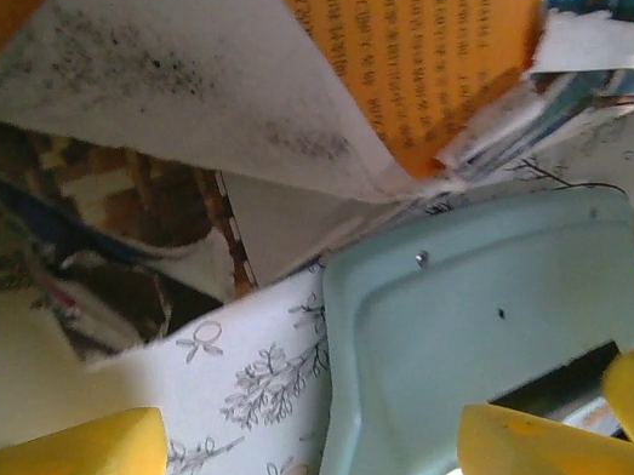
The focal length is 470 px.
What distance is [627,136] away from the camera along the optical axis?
0.16 m

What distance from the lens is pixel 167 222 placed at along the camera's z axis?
6.9 cm

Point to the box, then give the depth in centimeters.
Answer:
(481, 314), 11.7 centimeters

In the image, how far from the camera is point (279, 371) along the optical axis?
0.373 ft

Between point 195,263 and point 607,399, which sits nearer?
point 195,263

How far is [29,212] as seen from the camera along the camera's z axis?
0.197ft

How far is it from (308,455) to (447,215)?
0.257 ft

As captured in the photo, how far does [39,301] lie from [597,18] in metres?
0.12

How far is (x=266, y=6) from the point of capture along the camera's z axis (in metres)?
0.07

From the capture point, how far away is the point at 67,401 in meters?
0.09

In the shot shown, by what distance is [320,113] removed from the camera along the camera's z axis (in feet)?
0.24

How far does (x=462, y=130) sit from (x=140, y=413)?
3.16 inches

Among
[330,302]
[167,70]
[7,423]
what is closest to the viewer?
[167,70]

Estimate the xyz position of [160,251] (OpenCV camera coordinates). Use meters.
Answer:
(-0.023, 0.002, 0.069)

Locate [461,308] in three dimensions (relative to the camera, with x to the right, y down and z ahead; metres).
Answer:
(0.035, 0.017, 0.114)

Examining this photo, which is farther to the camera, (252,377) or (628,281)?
(628,281)

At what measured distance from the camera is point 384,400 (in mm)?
102
